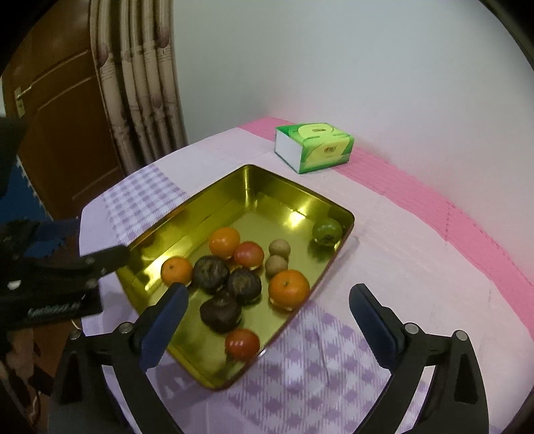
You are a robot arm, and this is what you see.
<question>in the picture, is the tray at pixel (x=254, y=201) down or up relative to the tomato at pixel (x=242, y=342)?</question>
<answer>up</answer>
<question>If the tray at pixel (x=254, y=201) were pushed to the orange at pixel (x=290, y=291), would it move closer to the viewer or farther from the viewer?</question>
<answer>closer</answer>
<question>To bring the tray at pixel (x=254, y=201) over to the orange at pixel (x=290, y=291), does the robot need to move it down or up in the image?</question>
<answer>down</answer>
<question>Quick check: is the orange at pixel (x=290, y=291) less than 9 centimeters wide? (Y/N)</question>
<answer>Y</answer>
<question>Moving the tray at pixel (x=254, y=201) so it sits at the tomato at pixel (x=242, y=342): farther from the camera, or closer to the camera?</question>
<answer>closer</answer>
